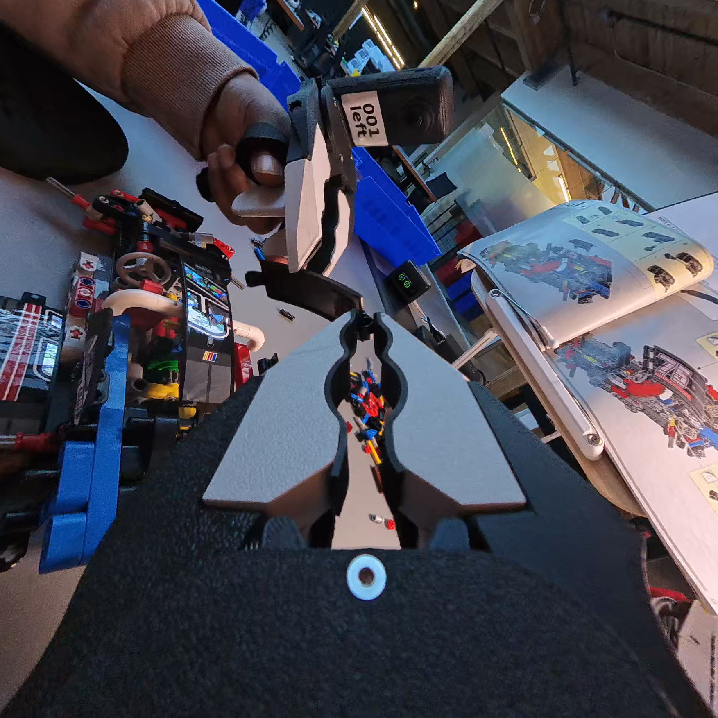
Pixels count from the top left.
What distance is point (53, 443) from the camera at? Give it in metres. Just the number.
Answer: 0.135
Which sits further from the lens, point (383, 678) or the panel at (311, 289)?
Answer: panel at (311, 289)
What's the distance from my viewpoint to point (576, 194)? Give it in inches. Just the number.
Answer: 182.2
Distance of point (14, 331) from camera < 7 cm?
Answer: nope
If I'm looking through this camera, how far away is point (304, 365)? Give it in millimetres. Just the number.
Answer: 101
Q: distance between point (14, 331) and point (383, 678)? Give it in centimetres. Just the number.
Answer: 19.6
